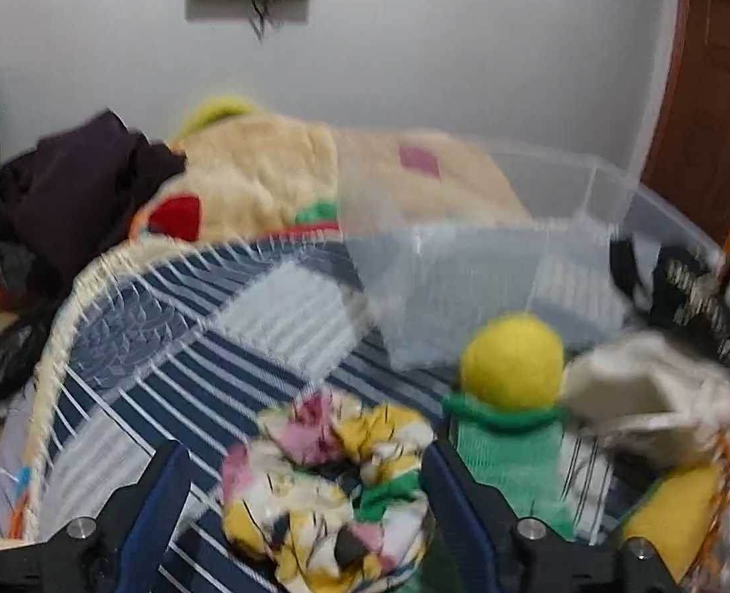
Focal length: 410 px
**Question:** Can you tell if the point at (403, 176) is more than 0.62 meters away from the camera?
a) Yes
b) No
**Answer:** b)

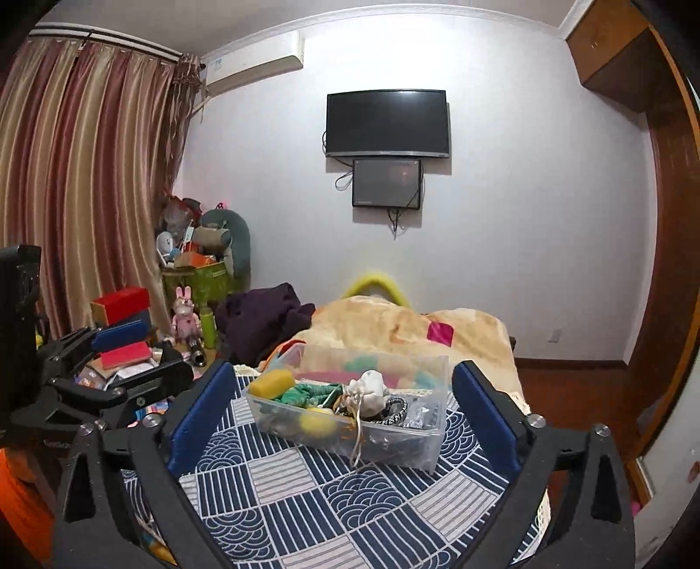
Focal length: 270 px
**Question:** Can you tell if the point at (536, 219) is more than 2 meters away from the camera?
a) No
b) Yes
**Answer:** a)

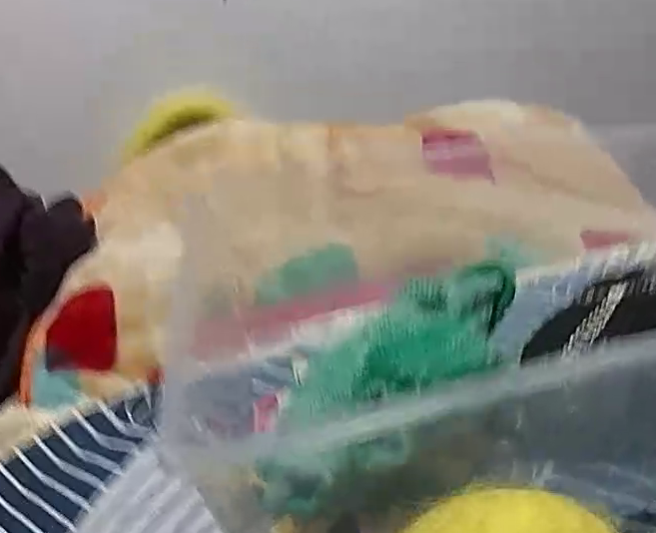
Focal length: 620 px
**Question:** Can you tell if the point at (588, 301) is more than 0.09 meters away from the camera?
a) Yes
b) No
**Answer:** a)

